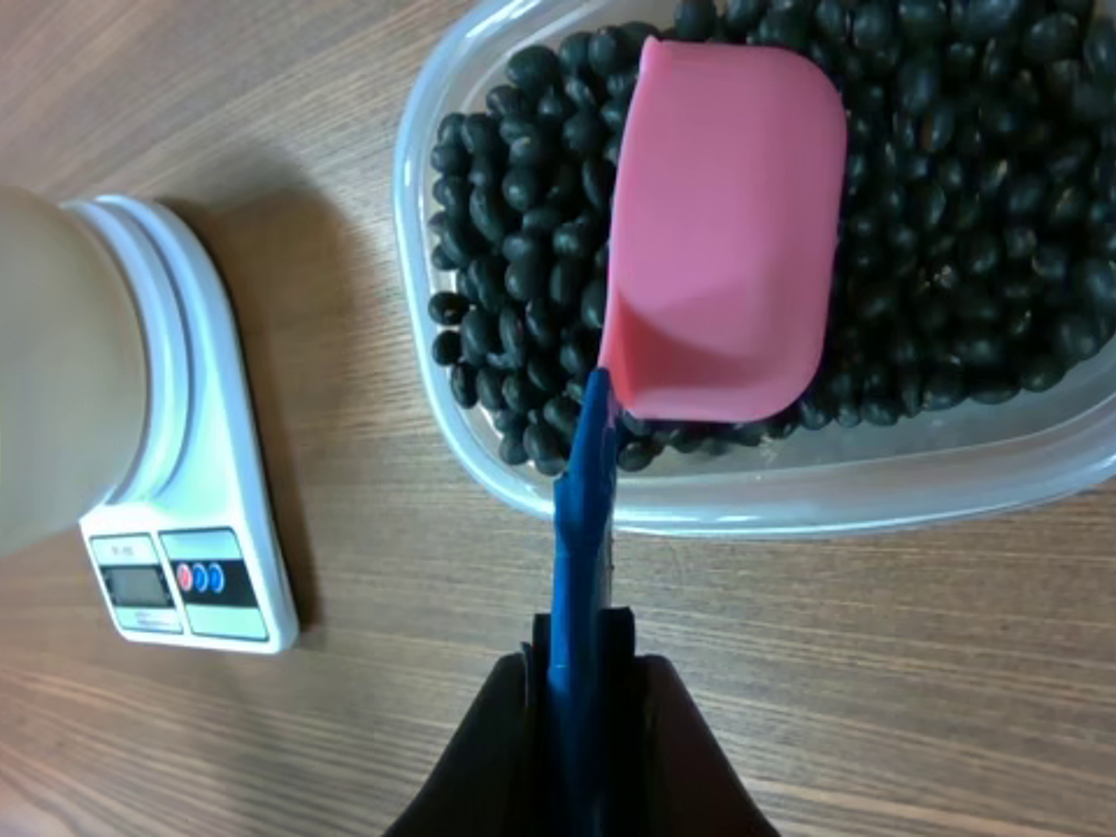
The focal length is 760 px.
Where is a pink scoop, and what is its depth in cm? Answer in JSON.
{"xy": [733, 138], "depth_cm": 13.3}
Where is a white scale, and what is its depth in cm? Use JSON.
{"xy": [182, 538], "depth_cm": 35.1}
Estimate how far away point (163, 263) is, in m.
0.321
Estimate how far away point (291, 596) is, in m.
0.348
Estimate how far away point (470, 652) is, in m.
0.292
